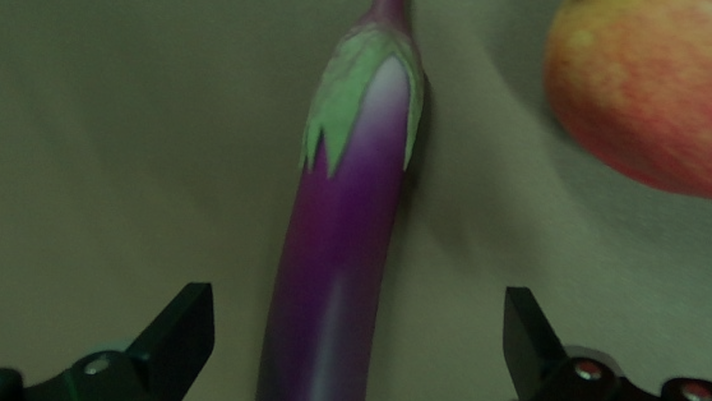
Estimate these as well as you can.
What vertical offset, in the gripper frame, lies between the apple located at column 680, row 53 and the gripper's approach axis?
Should be 0.08 meters up.
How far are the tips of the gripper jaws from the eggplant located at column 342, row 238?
About 0.03 meters.
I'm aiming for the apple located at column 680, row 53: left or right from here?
Looks like right.
